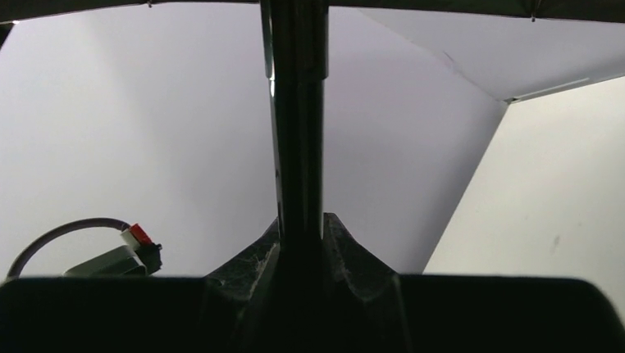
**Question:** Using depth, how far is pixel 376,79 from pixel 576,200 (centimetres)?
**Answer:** 43.3 centimetres

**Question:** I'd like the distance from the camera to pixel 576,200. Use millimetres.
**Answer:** 477 millimetres

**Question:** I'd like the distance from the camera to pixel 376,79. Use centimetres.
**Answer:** 75.9 centimetres

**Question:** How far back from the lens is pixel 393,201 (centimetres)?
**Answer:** 77.1 centimetres

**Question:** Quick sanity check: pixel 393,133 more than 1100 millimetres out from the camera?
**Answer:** No

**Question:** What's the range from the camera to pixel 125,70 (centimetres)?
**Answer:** 68.0 centimetres

